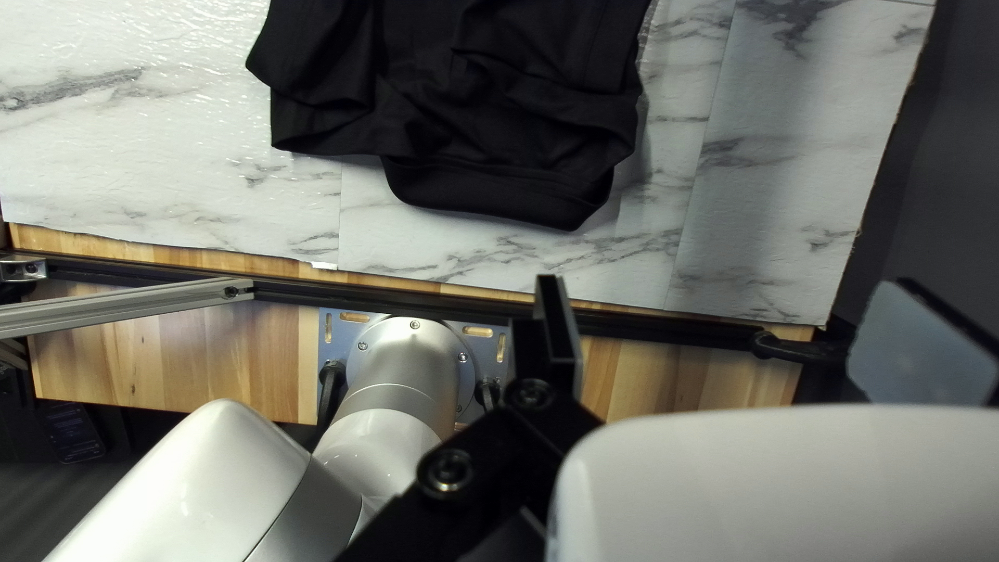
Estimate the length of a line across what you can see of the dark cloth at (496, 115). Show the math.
Actual size: about 29.5 cm
Opposite edges: (271, 115), (636, 115)
Apparent size = 636 - 271 = 365 px
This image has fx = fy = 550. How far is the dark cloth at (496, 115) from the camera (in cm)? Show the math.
Distance from the camera = focal length * actual size / apparent size = 550 * 29.5 / 365 = 44.5 cm
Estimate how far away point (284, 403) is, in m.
0.562
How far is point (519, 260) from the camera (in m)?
0.505
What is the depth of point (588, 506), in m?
0.069
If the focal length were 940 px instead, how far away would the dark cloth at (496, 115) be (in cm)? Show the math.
Distance from the camera = focal length * actual size / apparent size = 940 * 29.5 / 365 = 76.0 cm
